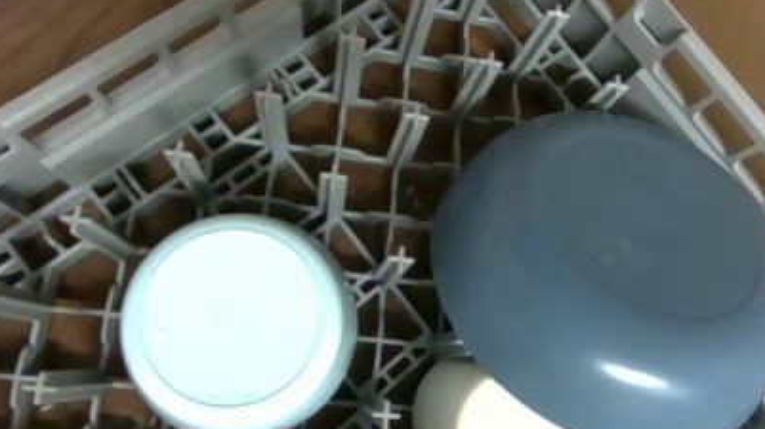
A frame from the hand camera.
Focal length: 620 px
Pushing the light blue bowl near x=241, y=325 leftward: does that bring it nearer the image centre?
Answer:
no
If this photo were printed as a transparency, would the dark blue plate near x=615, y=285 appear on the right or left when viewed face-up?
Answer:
right
